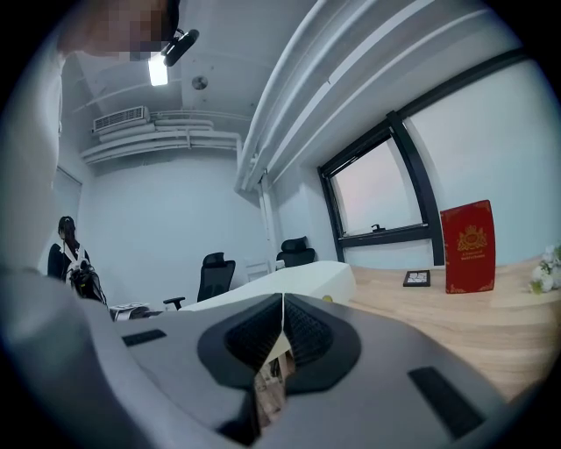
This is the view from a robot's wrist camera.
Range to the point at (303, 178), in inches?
About 53.2 inches from the camera.
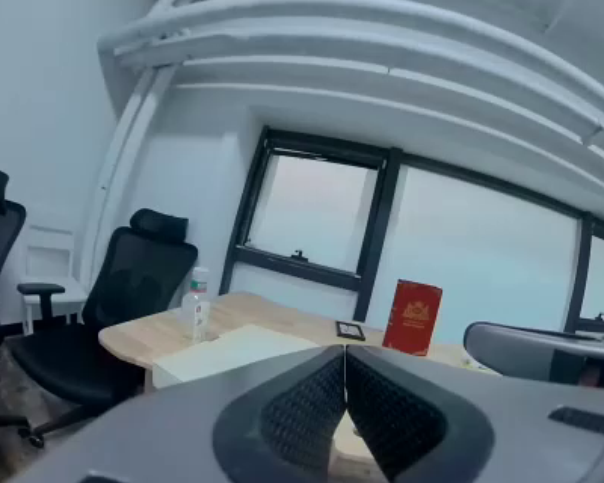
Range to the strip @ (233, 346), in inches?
About 20.1 inches from the camera.
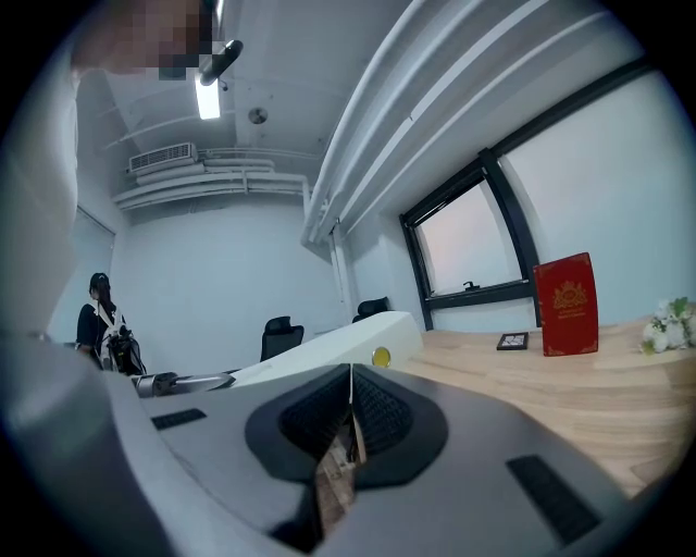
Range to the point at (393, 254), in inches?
About 55.6 inches from the camera.
